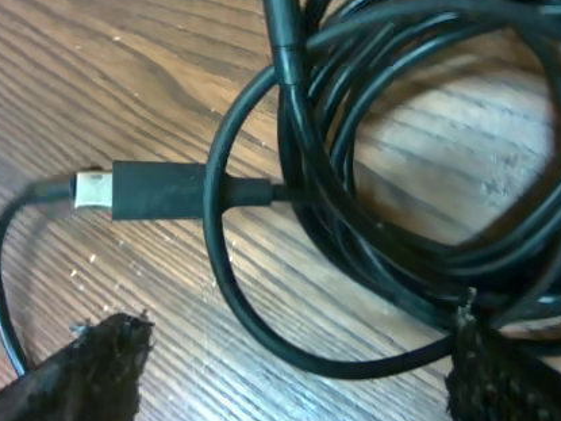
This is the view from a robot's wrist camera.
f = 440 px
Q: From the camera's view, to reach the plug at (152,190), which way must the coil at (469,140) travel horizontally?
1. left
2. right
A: 1
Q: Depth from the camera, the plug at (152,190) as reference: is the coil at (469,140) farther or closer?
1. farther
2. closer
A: 1
